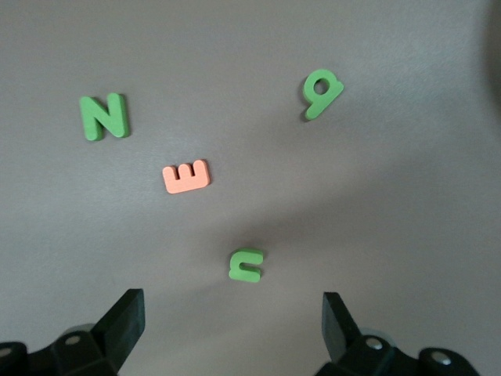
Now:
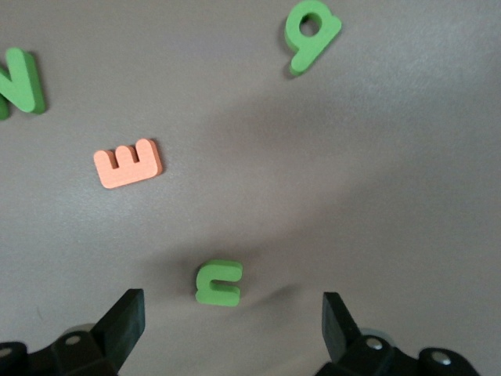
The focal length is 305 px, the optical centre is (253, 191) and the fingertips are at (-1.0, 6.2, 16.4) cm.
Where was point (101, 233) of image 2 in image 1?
[162, 225]
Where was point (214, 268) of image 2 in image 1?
[243, 254]
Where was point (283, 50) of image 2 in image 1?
[301, 102]
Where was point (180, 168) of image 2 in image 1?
[222, 181]
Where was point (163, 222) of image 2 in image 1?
[207, 219]
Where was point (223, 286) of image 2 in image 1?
[249, 267]
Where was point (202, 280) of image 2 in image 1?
[234, 262]
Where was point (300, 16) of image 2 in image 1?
[314, 80]
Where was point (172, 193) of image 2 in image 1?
[216, 199]
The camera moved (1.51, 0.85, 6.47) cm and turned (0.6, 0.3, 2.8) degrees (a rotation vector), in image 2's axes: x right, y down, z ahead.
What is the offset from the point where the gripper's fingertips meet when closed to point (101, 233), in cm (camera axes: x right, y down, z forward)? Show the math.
Same point in image 1: (162, 225)
Lens distortion: small
Corrected for the turn = (162, 225) rotated by (-0.6, -0.3, -2.8) degrees = (162, 233)
Shift in x = 162 − 101 = 61 px
Pixels from centre = 162 − 253 = -91 px
Depth = (focal length × move right − pixels from centre × move ahead) ÷ shift = (305 × 1.51 − (-91) × 6.47) ÷ 61 = (460.55 − (-588.77)) ÷ 61 = 1049.32 ÷ 61 = 17.2 cm
Right of the camera = (x − centre x) × depth ÷ focal length = (101 − 253) × 17.2 ÷ 305 = -8.6 cm
Down from the camera = (y − centre y) × depth ÷ focal length = (233 − 191) × 17.2 ÷ 305 = 2.4 cm
From the fingertips = (right, down, depth) − fingertips = (-8.6, 2.4, 17.2) − (-1.0, 6.2, 16.4) = (-7.6, -3.8, 0.8) cm
Between the fingers? no
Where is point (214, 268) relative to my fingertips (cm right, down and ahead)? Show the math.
Same point in image 1: (243, 254)
Lens distortion: small
Corrected for the turn = (243, 254) rotated by (-0.6, -0.3, -2.8) degrees = (245, 258)
Shift in x = 245 − 214 = 31 px
Pixels from centre = 245 − 253 = -8 px
Depth = (focal length × move right − pixels from centre × move ahead) ÷ shift = (305 × 1.51 − (-8) × 6.47) ÷ 31 = (460.55 − (-51.76)) ÷ 31 = 512.31 ÷ 31 = 16.5 cm
Right of the camera = (x − centre x) × depth ÷ focal length = (214 − 253) × 16.5 ÷ 305 = -2.1 cm
Down from the camera = (y − centre y) × depth ÷ focal length = (268 − 191) × 16.5 ÷ 305 = 4.2 cm
From the fingertips = (right, down, depth) − fingertips = (-2.1, 4.2, 16.5) − (-1.0, 6.2, 16.4) = (-1.1, -2.0, 0.1) cm
Between the fingers? no
